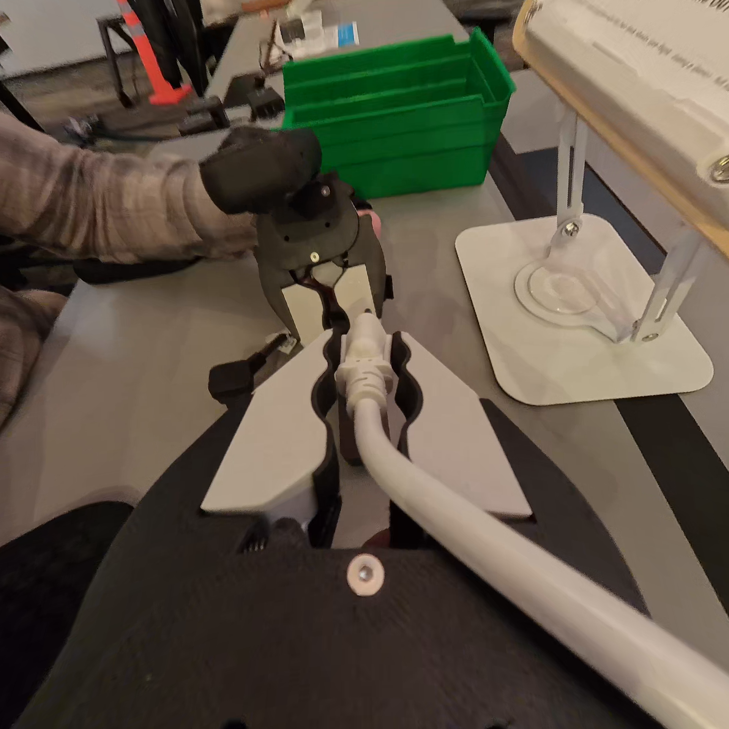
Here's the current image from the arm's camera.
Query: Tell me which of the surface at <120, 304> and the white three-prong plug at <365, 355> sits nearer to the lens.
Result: the white three-prong plug at <365, 355>
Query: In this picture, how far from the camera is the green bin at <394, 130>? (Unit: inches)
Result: approximately 13.7 inches
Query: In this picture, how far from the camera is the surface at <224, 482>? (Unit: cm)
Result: approximately 6.8 centimetres
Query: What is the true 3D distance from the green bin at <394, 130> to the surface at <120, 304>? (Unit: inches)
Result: approximately 15.4 inches
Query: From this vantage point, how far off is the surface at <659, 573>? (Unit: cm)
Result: approximately 18.9 centimetres
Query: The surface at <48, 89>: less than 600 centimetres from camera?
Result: yes
